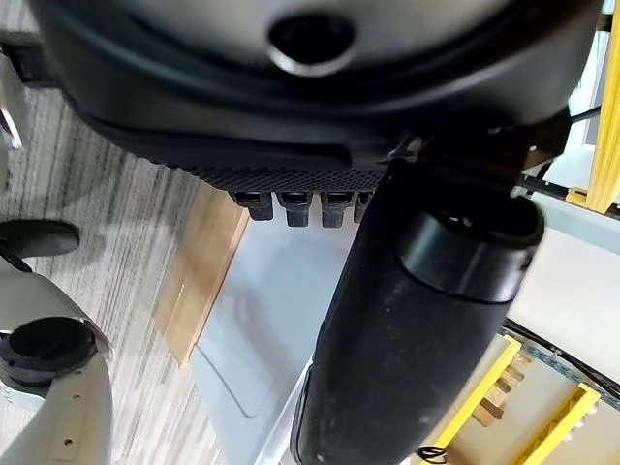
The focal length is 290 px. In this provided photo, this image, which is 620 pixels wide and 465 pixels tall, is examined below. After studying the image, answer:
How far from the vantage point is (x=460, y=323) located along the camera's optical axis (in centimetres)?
6.1

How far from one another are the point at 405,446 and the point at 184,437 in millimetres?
1289

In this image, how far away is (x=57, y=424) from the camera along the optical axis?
0.847 feet

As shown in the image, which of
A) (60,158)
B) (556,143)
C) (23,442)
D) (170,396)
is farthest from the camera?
(170,396)

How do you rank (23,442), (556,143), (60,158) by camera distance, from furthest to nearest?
(60,158), (23,442), (556,143)

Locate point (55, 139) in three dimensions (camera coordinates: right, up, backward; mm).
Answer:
(-442, 175, -489)

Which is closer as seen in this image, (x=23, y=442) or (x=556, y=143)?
(x=556, y=143)

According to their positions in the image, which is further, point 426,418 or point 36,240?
point 36,240

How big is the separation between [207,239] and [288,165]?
1.856ft

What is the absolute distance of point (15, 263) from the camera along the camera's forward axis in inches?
17.52

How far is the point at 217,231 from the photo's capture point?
22.35 inches

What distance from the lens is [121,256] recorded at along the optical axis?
639 millimetres

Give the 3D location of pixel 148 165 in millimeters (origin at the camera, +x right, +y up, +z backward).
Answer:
(-343, 158, -585)

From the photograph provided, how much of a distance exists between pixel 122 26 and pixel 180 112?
1.3cm

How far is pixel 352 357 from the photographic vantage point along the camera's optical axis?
0.074 metres

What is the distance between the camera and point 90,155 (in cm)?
52.7

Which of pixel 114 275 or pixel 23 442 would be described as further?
pixel 114 275

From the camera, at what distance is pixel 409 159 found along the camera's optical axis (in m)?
0.060

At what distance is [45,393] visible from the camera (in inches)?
11.61

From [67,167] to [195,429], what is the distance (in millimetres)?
989

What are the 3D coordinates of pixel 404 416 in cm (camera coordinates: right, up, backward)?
(2.1, -4.3, -7.5)

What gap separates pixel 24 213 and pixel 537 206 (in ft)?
2.364

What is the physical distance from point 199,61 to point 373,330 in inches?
2.46
